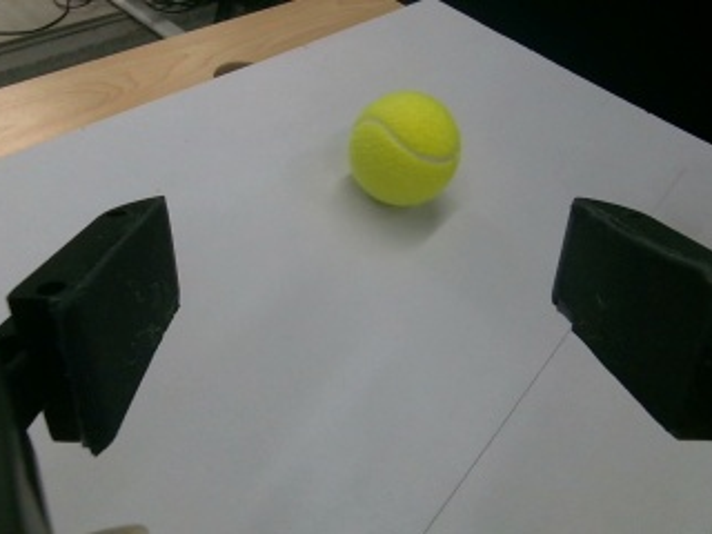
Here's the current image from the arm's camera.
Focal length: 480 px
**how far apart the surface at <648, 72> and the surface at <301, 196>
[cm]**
About 55.5 centimeters.

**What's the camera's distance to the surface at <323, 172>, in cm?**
Close to 31.7 centimeters.

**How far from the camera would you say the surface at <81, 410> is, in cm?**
Its depth is about 7.0 centimeters.

